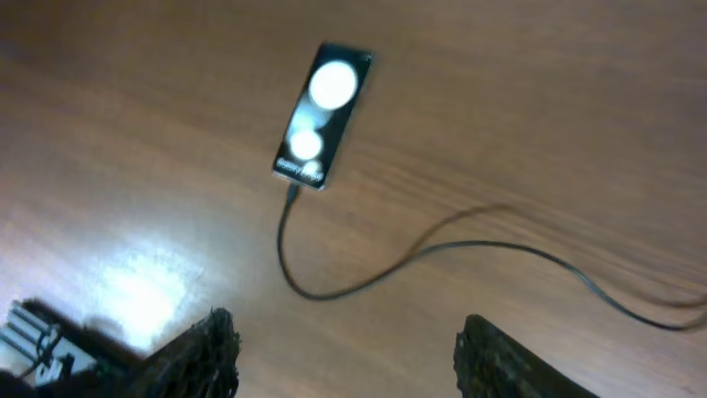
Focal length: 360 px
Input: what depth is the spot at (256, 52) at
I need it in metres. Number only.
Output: 0.460
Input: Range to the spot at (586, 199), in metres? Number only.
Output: 0.334
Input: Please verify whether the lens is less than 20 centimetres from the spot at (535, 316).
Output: no
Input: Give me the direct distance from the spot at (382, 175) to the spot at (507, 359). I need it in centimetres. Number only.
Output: 32.8
